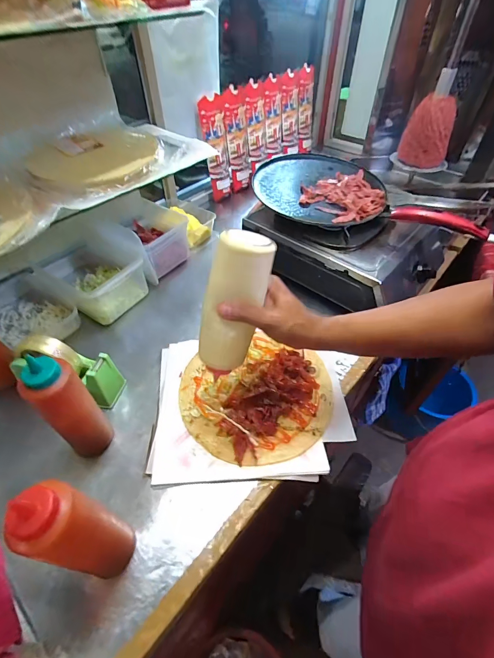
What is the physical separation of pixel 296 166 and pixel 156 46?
1.373 ft

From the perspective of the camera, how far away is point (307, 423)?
0.513 metres

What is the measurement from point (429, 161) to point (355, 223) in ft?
1.179

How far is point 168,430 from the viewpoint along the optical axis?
0.516m

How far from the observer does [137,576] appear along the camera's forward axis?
39.1 cm

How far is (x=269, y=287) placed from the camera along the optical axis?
43.2cm

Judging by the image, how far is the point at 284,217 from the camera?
65.7 centimetres

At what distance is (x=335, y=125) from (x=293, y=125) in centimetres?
30.5

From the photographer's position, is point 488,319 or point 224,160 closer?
point 488,319

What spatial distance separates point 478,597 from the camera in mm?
214

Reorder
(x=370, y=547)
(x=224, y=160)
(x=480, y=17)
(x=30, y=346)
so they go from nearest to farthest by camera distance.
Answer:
(x=370, y=547) < (x=30, y=346) < (x=480, y=17) < (x=224, y=160)

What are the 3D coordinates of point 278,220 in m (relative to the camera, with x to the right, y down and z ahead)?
(0.064, -0.225, 0.667)

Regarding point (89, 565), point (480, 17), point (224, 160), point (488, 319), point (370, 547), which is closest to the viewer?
point (89, 565)

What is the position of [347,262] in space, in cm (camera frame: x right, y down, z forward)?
(19.1, -12.7, 61.4)

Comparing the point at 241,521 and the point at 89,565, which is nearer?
the point at 89,565

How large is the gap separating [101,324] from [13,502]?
0.451 m

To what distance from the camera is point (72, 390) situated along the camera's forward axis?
40.3 centimetres

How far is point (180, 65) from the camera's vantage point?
2.653ft

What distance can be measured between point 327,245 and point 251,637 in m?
1.119

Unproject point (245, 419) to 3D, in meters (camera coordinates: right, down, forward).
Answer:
(-0.003, 0.144, 0.511)

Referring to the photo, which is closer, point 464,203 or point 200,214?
point 464,203

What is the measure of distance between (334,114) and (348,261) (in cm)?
98.4

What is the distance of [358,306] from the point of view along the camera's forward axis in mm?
631
